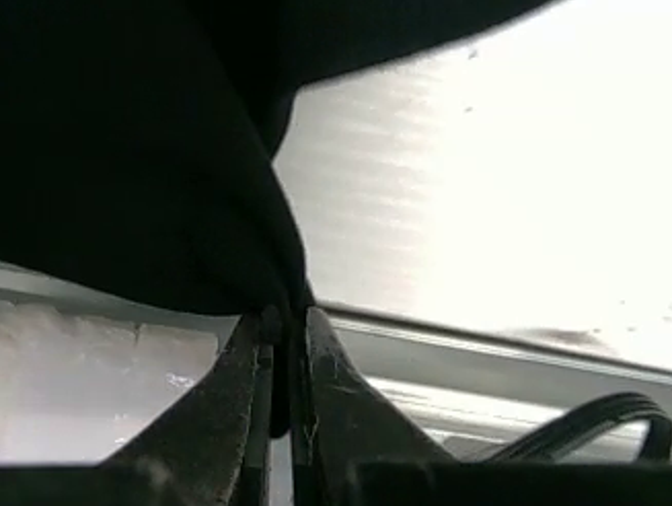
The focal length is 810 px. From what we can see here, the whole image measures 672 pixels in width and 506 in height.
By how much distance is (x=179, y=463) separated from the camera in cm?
7.8

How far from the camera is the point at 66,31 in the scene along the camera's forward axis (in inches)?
5.18

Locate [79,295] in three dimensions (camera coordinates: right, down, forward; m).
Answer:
(-0.056, 0.009, 0.173)

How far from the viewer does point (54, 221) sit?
156 mm

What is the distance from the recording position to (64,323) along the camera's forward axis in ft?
0.576

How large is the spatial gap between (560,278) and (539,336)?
0.017 m

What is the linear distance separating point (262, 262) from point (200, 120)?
32 mm

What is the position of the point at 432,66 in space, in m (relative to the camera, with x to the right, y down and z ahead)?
(0.018, -0.034, 0.147)

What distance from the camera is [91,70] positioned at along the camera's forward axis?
0.446 ft

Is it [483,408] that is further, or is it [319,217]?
[483,408]

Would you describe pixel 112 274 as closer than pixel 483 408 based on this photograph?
Yes

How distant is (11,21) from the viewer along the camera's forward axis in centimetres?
13.0

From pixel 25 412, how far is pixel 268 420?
0.359ft

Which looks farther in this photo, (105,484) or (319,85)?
(319,85)

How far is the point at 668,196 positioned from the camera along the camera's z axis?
0.167 meters

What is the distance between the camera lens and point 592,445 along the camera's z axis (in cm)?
19.9

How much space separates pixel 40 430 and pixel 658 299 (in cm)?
14.3

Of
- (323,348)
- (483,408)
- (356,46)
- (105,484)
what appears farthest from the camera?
(483,408)

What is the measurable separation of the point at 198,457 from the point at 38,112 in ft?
0.282

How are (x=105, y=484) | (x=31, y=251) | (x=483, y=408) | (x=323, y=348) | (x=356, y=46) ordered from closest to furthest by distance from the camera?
(x=105, y=484), (x=323, y=348), (x=356, y=46), (x=31, y=251), (x=483, y=408)

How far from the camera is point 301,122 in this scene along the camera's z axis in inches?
6.02

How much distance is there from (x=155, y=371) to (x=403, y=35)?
9.3cm

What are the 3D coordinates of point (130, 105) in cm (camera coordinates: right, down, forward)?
(-3.7, -2.6, 14.0)
